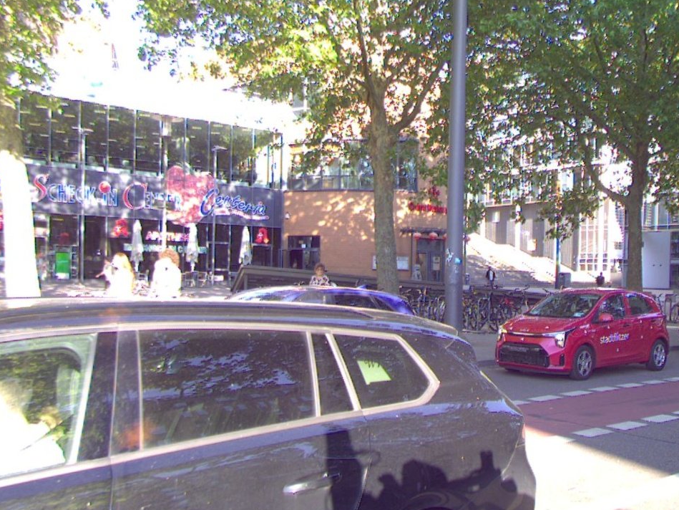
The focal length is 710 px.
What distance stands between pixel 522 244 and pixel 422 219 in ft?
120

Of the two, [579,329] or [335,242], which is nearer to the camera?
[579,329]

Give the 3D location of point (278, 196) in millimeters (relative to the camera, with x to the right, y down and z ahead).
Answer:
(-3874, -3640, 46914)

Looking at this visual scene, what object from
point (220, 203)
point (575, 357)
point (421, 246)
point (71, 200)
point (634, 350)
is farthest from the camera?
point (421, 246)

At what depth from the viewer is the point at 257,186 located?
46051 mm

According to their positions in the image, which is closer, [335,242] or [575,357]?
[575,357]

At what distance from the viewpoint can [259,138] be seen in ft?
69.6

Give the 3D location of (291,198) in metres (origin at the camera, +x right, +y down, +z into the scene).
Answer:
(-3.04, -3.49, 46.79)

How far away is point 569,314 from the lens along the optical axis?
38.2 ft

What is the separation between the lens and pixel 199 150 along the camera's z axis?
54.3 metres

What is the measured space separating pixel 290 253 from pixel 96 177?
14684 mm

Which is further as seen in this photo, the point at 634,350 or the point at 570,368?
the point at 634,350

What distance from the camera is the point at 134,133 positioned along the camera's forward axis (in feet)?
165

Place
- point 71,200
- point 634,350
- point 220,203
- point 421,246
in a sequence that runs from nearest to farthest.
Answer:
point 634,350, point 71,200, point 220,203, point 421,246

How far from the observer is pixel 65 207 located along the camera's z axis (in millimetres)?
39585

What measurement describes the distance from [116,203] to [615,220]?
1951 inches

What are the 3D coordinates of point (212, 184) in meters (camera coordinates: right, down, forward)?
(-7.73, -4.12, 44.36)

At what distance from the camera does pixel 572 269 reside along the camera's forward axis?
6900 cm

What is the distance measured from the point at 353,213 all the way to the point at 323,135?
58.7ft

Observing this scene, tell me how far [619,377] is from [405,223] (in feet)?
112

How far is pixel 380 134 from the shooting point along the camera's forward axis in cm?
1874

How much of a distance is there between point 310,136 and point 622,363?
16523mm

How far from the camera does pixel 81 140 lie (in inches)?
1545
